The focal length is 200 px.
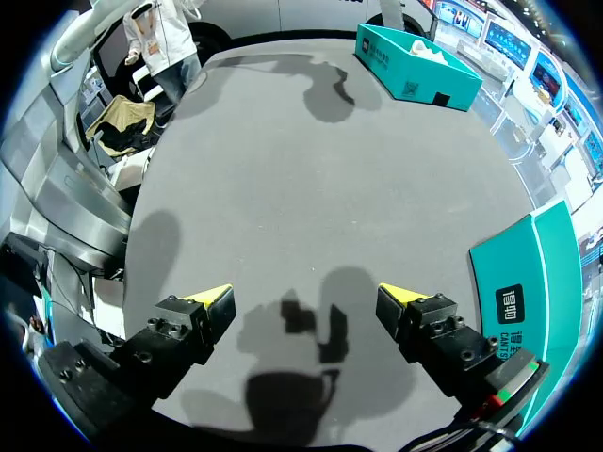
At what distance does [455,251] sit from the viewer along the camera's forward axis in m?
0.250

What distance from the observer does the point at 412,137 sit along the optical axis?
1.155ft

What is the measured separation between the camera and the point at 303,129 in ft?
1.191

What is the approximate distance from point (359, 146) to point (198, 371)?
455 millimetres

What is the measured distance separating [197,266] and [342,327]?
219 mm

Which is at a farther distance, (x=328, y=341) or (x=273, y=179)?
(x=273, y=179)

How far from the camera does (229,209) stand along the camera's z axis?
11.58 inches

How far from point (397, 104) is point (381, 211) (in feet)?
1.040

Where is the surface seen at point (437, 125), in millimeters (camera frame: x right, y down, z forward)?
(323, -223, 375)

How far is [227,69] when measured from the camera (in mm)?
539

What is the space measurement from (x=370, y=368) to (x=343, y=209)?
0.229 meters

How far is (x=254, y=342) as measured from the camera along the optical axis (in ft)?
0.699

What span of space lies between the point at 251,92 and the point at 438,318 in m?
0.564

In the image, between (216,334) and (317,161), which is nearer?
(216,334)

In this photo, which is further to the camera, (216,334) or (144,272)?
(144,272)

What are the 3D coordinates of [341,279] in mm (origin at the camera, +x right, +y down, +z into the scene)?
(46, 81, 247)

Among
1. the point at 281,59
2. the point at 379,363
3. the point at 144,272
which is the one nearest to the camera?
the point at 379,363

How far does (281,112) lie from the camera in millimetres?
391

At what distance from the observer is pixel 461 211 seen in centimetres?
27.8

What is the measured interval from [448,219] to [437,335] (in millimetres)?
292

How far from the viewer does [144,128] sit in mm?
1146

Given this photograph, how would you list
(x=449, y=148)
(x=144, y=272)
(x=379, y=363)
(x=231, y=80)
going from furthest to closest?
1. (x=231, y=80)
2. (x=449, y=148)
3. (x=144, y=272)
4. (x=379, y=363)

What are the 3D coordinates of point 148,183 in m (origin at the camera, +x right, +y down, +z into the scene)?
(-0.340, -0.072, 0.329)
